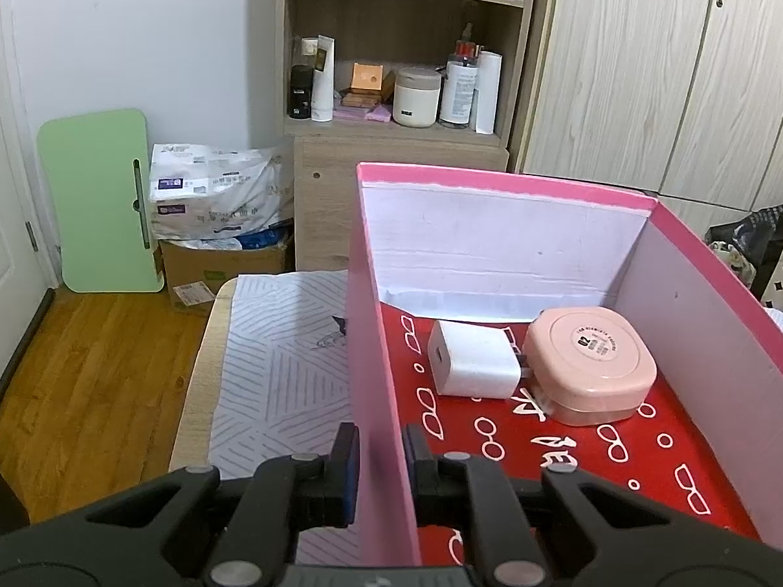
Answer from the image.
### If the photo were rotated 180 degrees, which side would the pink rounded case at 592,367 end up on, right or left?
1: left 2: right
1

### Which way should the camera pan to push the green board at 89,154 out of the frame as quickly as possible: right or left?
1: left 2: right
2

### Of the two sideways gaps around the green board at 89,154, is the gap to the left border the smaller one?
1: no 2: yes
2

